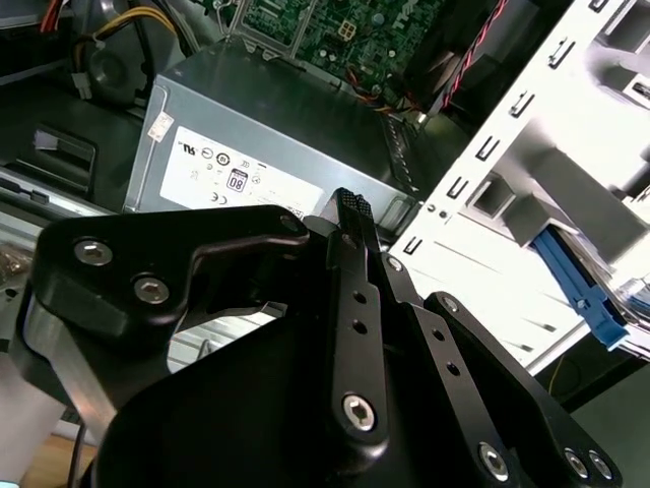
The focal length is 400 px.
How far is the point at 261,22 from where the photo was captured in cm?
28.5

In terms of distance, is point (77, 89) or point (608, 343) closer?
point (608, 343)

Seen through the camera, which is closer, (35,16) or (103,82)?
(35,16)

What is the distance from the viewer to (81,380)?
67 millimetres

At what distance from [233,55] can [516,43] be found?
17.1 cm

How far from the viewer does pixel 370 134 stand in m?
0.262

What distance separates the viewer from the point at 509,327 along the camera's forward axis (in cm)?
47.9

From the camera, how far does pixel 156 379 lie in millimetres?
68

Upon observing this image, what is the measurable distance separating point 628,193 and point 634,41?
147 mm

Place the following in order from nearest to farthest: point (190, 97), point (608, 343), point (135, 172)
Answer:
point (190, 97) < point (135, 172) < point (608, 343)

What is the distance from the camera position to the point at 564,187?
31.8 cm

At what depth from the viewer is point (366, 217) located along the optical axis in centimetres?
14.8

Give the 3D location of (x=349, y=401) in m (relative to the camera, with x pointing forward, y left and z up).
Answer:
(0.065, -0.004, -0.026)

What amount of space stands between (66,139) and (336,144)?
5.50 inches

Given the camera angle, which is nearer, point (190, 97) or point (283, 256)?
point (283, 256)

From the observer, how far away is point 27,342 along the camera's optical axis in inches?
2.99

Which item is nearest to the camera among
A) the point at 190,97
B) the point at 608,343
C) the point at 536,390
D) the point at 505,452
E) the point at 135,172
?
the point at 505,452

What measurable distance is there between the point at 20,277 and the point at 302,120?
16.39 inches

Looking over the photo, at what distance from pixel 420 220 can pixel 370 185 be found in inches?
1.23

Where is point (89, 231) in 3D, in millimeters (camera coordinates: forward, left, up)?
(77, 45, 2)

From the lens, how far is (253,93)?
0.220 meters

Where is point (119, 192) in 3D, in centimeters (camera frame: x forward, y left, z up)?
(24.6, 12.6, 3.0)

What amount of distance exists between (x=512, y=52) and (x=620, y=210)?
0.158m
